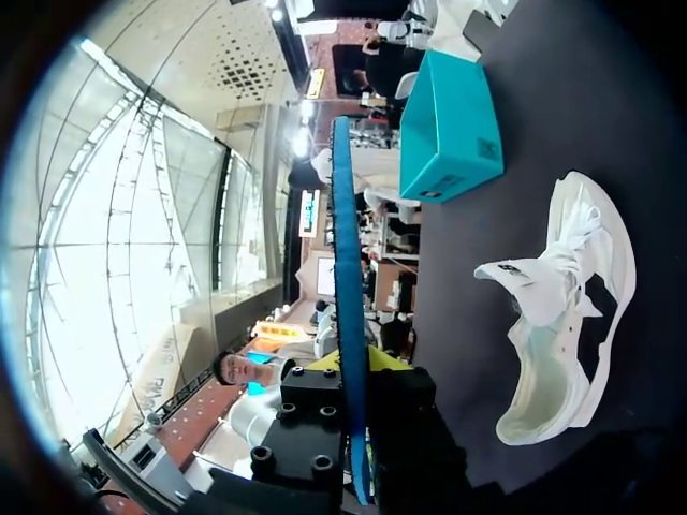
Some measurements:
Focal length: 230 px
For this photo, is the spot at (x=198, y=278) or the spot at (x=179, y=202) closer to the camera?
spot at (x=179, y=202)
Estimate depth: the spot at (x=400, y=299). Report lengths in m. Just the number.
2.63
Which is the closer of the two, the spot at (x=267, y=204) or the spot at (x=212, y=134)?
spot at (x=212, y=134)
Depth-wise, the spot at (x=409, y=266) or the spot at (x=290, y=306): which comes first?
spot at (x=409, y=266)
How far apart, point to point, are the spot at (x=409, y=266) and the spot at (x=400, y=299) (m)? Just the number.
0.44
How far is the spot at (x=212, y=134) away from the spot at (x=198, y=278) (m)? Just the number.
3.61
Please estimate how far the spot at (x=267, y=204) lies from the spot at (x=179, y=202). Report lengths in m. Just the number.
2.55
